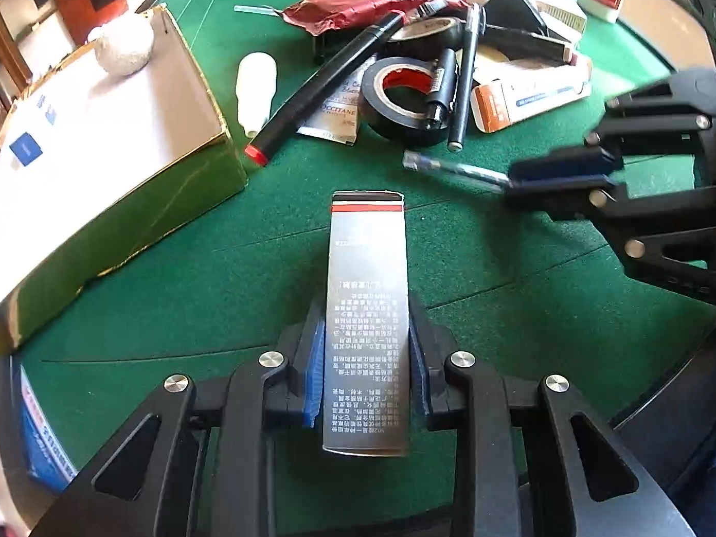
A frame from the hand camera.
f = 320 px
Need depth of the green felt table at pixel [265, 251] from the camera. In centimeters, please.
Roughly 15.1 centimeters from the viewpoint.

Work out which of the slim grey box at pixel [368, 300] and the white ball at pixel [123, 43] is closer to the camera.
I'd say the slim grey box.

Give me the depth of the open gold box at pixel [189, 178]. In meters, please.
Around 0.131 meters.

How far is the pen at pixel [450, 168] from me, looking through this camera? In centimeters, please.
That's 16.0 centimeters.

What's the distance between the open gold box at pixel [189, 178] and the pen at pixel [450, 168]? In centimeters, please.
Somewhere around 13.1 centimeters.

